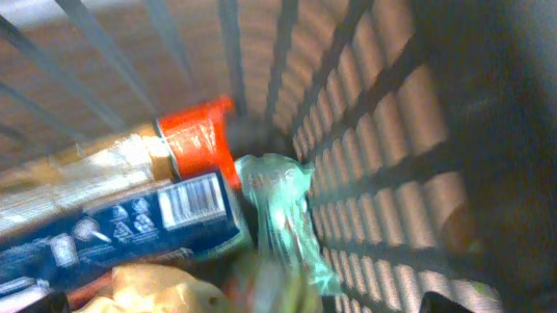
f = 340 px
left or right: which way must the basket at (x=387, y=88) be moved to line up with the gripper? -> left
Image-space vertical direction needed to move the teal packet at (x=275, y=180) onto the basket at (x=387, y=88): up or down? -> up
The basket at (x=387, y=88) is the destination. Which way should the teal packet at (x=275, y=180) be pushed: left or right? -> right
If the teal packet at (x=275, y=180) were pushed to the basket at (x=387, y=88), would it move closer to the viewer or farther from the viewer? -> closer
